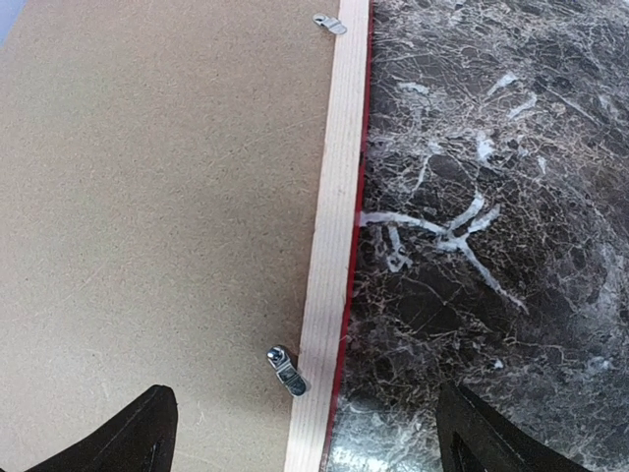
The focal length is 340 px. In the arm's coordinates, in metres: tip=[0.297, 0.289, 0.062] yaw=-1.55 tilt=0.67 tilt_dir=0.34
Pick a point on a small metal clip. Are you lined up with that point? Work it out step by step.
Small metal clip: pixel (278, 356)
Spot straight below the gripper: (331, 377)
Error right in the image: about -0.023 m
Error up in the image: about 0.008 m
Image right, in the arm's axes = (cos(yaw), sin(yaw)) = (cos(-1.55), sin(-1.55)) = (0.021, -1.000)
Image up, in the arm's axes = (-sin(yaw), cos(yaw)) = (1.000, 0.021)
Move = error right * image right + error up * image up = -0.023 * (0.021, -1.000) + 0.008 * (1.000, 0.021) = (0.008, 0.023) m
Goal = tip + move = (0.297, 0.289) + (0.008, 0.023) = (0.305, 0.312) m
Distance to move = sqrt(0.008^2 + 0.023^2) = 0.024 m
Lined up (within 0.02 m)? 0.024 >= 0.02, so no
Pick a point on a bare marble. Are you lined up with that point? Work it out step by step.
Bare marble: pixel (492, 284)
Spot straight below the gripper: (331, 377)
Error right in the image: about 0.072 m
Error up in the image: about 0.038 m
Image right, in the arm's axes = (cos(yaw), sin(yaw)) = (cos(-1.55), sin(-1.55)) = (0.021, -1.000)
Image up, in the arm's axes = (-sin(yaw), cos(yaw)) = (1.000, 0.021)
Move = error right * image right + error up * image up = 0.072 * (0.021, -1.000) + 0.038 * (1.000, 0.021) = (0.040, -0.071) m
Goal = tip + move = (0.297, 0.289) + (0.040, -0.071) = (0.337, 0.218) m
Distance to move = sqrt(0.040^2 + (-0.071)^2) = 0.081 m
Lined up (within 0.02 m)? 0.081 >= 0.02, so no
